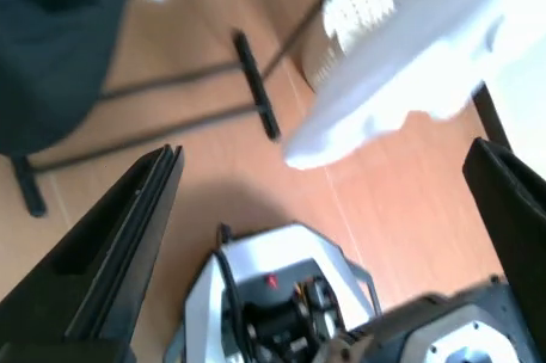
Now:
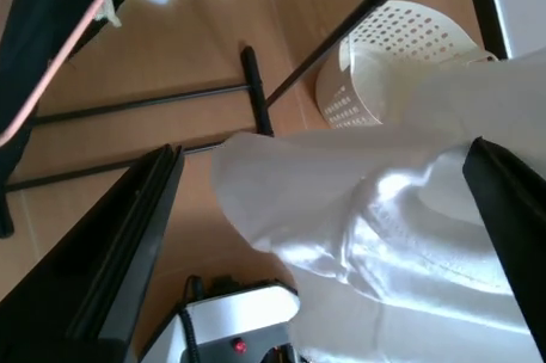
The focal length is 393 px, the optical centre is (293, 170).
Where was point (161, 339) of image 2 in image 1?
[203, 279]
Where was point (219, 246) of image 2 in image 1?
[234, 209]
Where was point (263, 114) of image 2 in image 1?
[259, 87]
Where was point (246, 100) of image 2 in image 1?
[243, 78]
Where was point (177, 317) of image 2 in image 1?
[213, 257]
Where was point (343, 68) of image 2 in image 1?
[329, 33]
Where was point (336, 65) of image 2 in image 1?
[321, 32]
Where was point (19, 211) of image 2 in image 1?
[50, 191]
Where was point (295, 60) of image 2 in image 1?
[281, 40]
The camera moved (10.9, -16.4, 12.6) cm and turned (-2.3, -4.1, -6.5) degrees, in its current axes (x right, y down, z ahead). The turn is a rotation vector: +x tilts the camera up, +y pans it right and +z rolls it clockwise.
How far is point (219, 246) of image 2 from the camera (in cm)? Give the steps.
Match in image 1: (234, 209)
Lens distortion: small
With the camera's turn undone = (234, 209) rotated by (2.3, 4.1, 6.5) degrees = (259, 188)
Shift in y = 188 - 246 = -58 px
Pixels from centre = 188 - 170 = 18 px
Depth = (focal length * move down - pixels from centre * move ahead) / shift = (393 * (-16.4) - 18 * 12.6) / (-58) = (-6445.2 - 226.8) / (-58) = -6672 / (-58) = 115.0 cm
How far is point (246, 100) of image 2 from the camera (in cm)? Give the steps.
Match in image 1: (243, 78)
Lens distortion: small
With the camera's turn undone = (243, 78) rotated by (2.3, 4.1, 6.5) degrees = (283, 58)
Shift in y = 58 - 100 = -42 px
Pixels from centre = 58 - 170 = -112 px
Depth = (focal length * move down - pixels from centre * move ahead) / shift = (393 * (-16.4) - (-112) * 12.6) / (-42) = (-6445.2 - (-1411.2)) / (-42) = -5034 / (-42) = 119.9 cm
